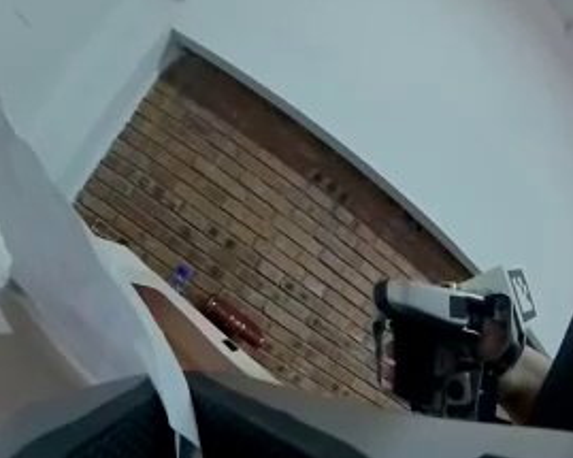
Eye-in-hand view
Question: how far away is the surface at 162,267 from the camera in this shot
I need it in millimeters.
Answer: 1092 mm.

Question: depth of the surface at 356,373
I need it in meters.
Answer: 1.378 m.

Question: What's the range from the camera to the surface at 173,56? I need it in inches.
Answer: 41.0 in.

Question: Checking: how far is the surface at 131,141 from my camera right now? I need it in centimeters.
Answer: 102.7 cm.

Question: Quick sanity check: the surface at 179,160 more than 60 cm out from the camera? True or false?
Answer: True.

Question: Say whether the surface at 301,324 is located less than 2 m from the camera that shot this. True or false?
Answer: True.

